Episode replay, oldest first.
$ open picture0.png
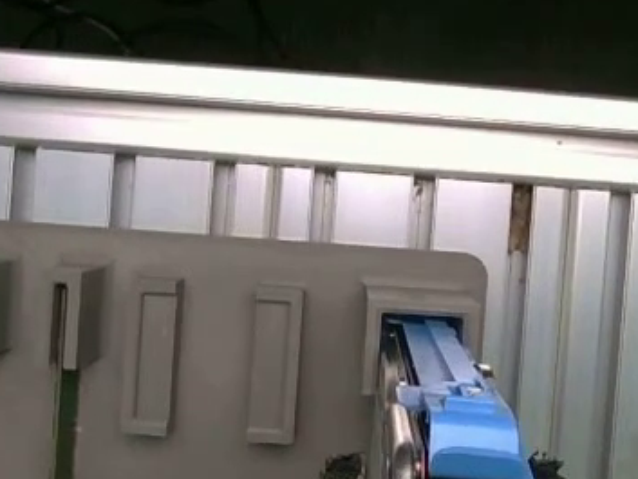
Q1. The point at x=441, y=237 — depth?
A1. 28.3 centimetres

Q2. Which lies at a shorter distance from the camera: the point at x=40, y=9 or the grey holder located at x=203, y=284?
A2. the grey holder located at x=203, y=284

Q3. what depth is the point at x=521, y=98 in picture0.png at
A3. 27.8 centimetres

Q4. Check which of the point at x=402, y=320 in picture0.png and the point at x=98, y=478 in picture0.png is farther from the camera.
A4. the point at x=98, y=478 in picture0.png

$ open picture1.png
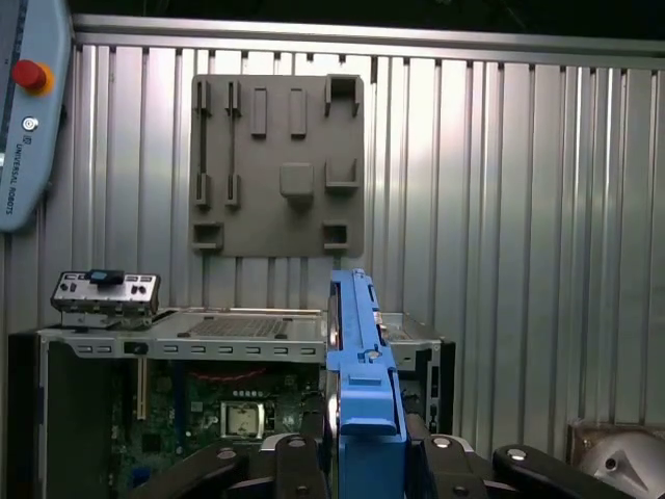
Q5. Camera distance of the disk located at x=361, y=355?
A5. 16.1 centimetres

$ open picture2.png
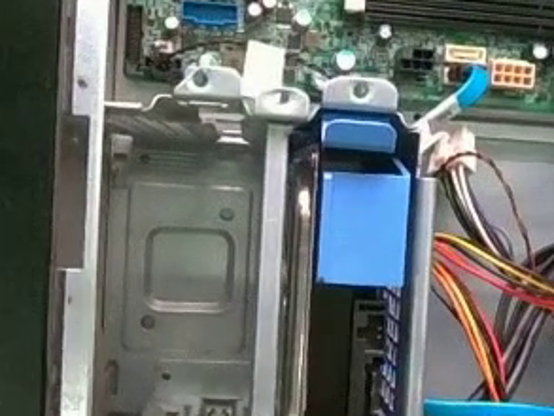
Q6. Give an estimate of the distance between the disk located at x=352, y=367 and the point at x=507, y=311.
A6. 12.7 centimetres

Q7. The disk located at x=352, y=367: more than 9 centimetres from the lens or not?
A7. yes

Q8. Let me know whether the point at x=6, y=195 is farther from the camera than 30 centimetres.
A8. no

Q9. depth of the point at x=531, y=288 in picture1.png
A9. 51.0 centimetres

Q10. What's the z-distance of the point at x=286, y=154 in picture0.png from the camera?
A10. 28.6 centimetres

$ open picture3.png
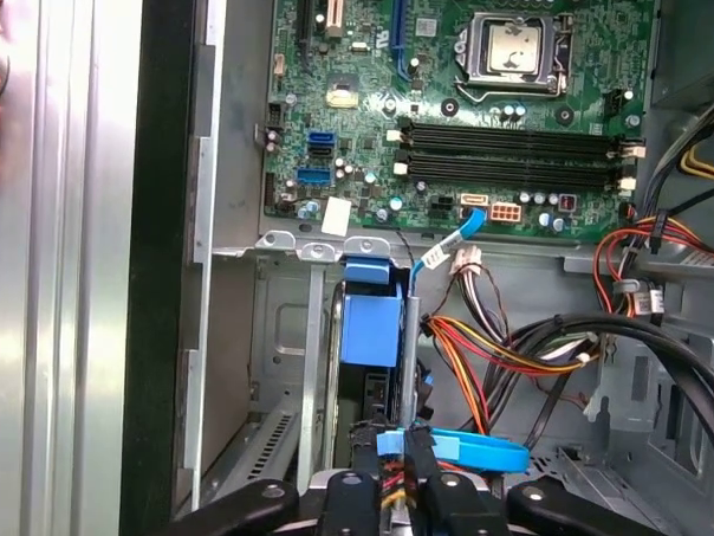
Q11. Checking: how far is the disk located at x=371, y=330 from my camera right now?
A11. 17.8 centimetres

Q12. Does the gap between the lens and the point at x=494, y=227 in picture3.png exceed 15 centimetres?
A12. yes

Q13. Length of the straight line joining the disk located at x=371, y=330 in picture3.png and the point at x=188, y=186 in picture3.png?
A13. 8.4 centimetres

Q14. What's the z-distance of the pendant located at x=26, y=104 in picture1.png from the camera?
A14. 45.1 centimetres

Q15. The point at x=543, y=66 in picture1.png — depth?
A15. 50.8 centimetres

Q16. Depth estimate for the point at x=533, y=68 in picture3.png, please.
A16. 30.1 centimetres

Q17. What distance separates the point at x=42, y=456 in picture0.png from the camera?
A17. 28.8 centimetres

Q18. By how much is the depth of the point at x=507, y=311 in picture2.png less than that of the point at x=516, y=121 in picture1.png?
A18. 22.1 centimetres

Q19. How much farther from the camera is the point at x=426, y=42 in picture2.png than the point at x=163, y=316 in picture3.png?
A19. 14.8 centimetres

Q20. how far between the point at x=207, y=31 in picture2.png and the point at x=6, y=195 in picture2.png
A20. 17.0 centimetres

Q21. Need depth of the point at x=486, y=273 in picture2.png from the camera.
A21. 26.4 centimetres

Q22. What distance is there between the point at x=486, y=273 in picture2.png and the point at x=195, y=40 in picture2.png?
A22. 14.9 centimetres

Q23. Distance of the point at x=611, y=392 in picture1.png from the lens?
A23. 51.6 centimetres

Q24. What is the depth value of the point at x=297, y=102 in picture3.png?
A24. 31.4 centimetres

